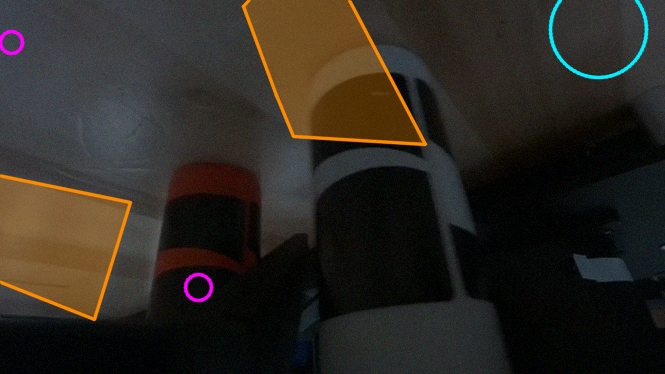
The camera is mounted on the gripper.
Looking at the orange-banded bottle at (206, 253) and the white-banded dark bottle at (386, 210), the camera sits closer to the white-banded dark bottle.
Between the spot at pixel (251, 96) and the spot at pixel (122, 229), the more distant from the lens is the spot at pixel (122, 229).
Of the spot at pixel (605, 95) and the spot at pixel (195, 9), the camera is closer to the spot at pixel (195, 9).
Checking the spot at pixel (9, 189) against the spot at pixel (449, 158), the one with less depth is the spot at pixel (449, 158).
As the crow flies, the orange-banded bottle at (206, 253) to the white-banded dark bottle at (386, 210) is 7 cm.
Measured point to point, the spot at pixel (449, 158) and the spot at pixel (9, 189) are 15 cm apart.
